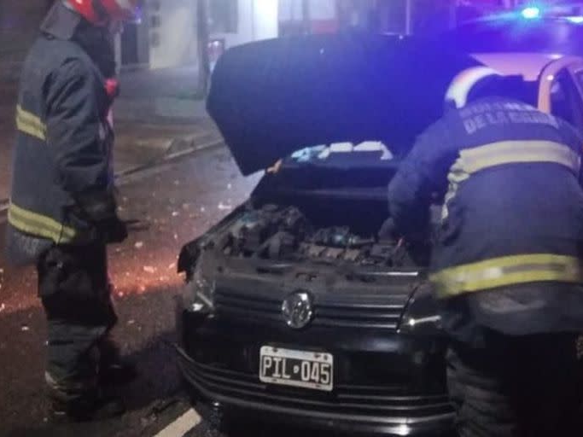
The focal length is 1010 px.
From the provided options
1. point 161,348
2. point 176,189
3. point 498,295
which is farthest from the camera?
point 176,189

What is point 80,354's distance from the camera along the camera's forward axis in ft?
15.8

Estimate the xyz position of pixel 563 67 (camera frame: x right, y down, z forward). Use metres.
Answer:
(1.51, -0.84, 5.60)

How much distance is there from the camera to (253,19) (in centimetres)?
2413

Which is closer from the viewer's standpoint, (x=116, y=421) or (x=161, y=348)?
(x=116, y=421)

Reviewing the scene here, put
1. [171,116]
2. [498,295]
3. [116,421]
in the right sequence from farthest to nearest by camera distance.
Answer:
[171,116]
[116,421]
[498,295]

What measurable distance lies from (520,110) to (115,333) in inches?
140

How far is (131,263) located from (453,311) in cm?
466

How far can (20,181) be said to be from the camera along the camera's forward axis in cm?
479

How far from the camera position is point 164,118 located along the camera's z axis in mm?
15561

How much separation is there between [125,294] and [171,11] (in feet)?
59.7

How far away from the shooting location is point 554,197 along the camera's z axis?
327cm

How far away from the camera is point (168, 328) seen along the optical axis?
6.35 meters

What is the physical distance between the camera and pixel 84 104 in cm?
454

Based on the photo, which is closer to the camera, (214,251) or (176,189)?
(214,251)

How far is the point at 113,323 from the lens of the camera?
5.05 meters

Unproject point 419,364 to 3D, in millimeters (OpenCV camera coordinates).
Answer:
(500, 571, 3938)

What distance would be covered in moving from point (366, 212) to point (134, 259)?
314cm

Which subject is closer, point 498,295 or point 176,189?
point 498,295

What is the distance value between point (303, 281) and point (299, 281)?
0.02 m

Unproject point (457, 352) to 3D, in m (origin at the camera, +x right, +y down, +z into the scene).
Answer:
(0.59, 0.48, 3.59)

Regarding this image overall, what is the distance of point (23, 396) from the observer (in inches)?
209

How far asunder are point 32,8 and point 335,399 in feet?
67.5
